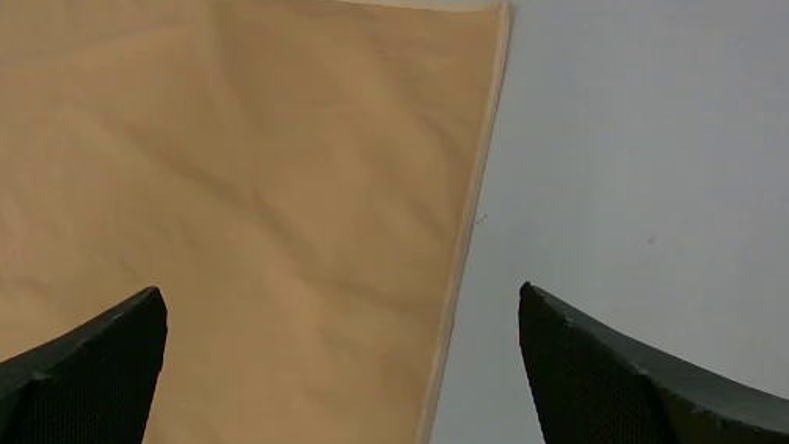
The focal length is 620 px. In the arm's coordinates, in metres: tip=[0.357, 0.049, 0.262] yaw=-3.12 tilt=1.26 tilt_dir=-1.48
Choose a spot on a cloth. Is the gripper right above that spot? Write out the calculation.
Cloth: pixel (264, 156)
Where the gripper would land: (427, 397)
Offset right in the picture: about -0.112 m
Offset up in the picture: about 0.176 m
Picture right, in the arm's axes = (cos(yaw), sin(yaw)) = (cos(-3.12), sin(-3.12)) = (-1.000, -0.022)
Picture up, in the arm's axes = (-sin(yaw), cos(yaw)) = (0.022, -1.000)
Move = offset right * picture right + offset up * picture up = -0.112 * (-1.000, -0.022) + 0.176 * (0.022, -1.000) = (0.116, -0.174) m
Target = tip + move = (0.357, 0.049) + (0.116, -0.174) = (0.473, -0.125) m
Length of the move = sqrt(0.116^2 + (-0.174)^2) = 0.209 m
Lined up (within 0.02 m)? 0.209 >= 0.02, so no
